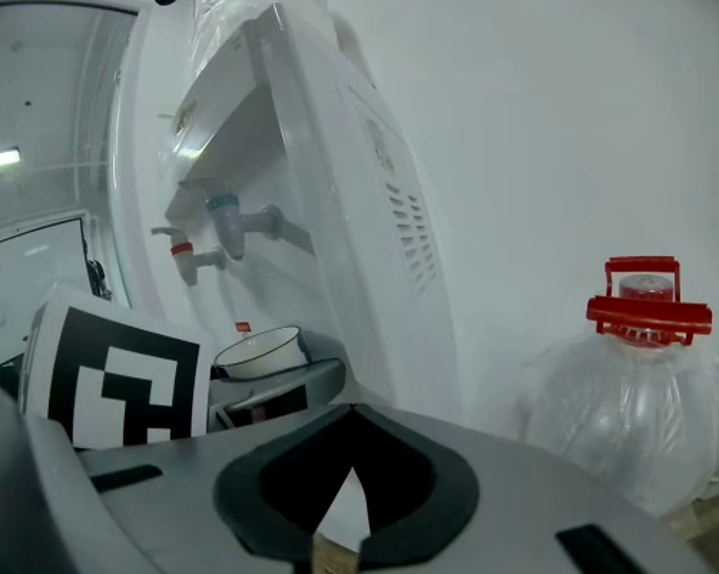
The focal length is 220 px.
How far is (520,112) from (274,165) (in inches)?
14.26

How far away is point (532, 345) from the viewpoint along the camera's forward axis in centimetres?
30.5

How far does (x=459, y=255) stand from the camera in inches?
13.07

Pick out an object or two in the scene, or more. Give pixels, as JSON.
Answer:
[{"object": "cup", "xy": [261, 349]}]

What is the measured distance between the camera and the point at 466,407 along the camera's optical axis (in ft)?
1.249

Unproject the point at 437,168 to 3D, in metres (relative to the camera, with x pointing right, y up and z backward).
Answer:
(0.124, 0.190, -0.311)

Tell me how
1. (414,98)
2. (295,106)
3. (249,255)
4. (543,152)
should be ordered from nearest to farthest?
(295,106)
(249,255)
(543,152)
(414,98)

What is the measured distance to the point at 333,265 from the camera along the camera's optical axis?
13.3cm

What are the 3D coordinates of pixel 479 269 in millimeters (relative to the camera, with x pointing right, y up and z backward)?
(192, 28, -323)

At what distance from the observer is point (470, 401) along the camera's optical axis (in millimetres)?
375

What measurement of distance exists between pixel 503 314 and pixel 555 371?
12.0cm

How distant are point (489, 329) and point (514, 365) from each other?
86mm

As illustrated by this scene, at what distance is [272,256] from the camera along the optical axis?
176mm

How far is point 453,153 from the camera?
29.4 centimetres

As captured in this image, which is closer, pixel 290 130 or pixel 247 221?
pixel 290 130

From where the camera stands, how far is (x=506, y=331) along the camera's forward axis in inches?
12.70

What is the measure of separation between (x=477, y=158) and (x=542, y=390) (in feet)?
1.190
